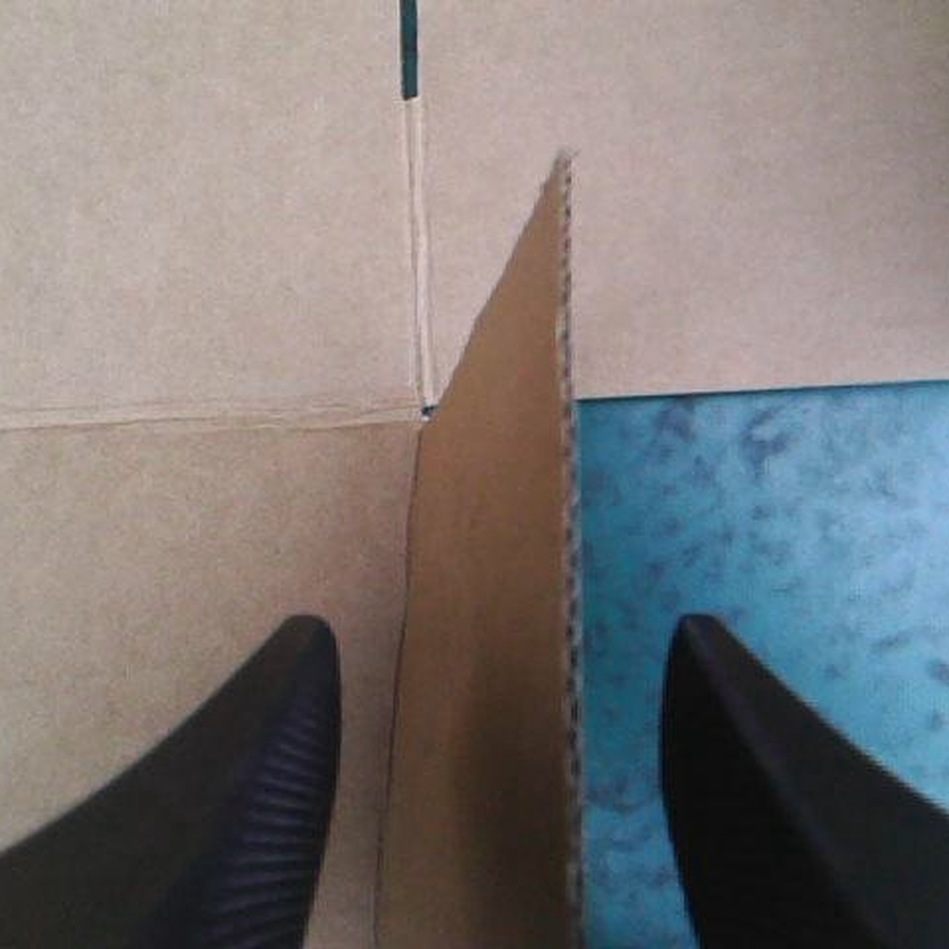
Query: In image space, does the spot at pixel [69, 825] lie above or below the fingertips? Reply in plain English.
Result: In the image, the spot at pixel [69, 825] is below the fingertips.
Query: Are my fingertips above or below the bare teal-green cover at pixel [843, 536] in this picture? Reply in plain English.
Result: In the picture, the fingertips are below the bare teal-green cover at pixel [843, 536].
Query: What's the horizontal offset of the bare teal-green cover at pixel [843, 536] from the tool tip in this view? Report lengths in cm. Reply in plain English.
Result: Maybe 6.0 cm right.
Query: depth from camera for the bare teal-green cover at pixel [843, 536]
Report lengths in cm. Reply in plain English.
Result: 16.9 cm, roughly.
